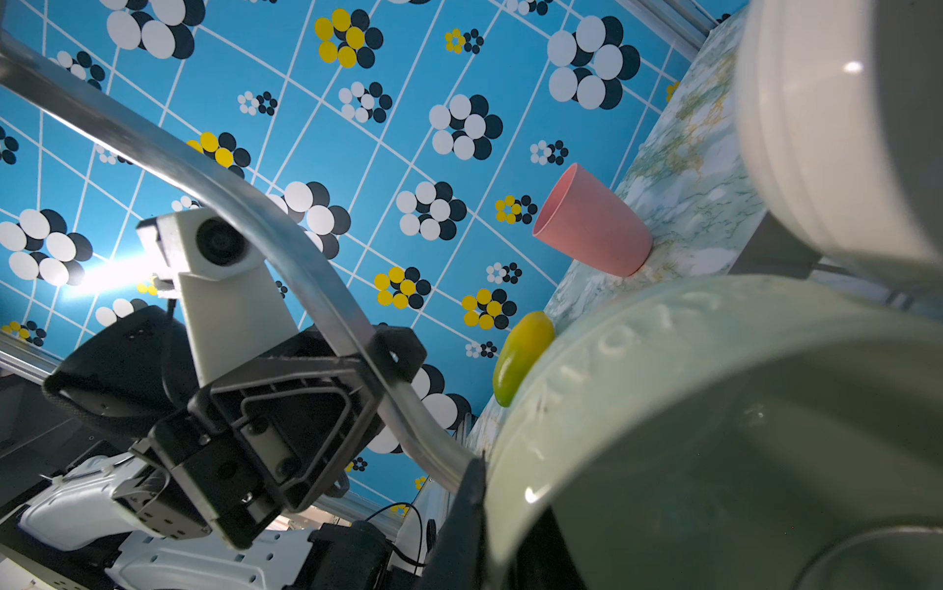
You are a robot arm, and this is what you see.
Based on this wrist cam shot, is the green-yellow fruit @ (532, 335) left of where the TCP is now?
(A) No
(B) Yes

(A)

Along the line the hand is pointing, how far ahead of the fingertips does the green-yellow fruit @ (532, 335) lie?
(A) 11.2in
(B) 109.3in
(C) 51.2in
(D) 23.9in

(A)

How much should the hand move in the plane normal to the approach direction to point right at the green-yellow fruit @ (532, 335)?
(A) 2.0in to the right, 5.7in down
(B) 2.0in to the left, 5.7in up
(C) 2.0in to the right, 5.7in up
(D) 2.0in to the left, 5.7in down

(A)

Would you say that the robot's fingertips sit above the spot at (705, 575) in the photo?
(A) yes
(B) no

(A)

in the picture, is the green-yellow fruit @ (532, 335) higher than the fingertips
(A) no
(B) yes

(B)

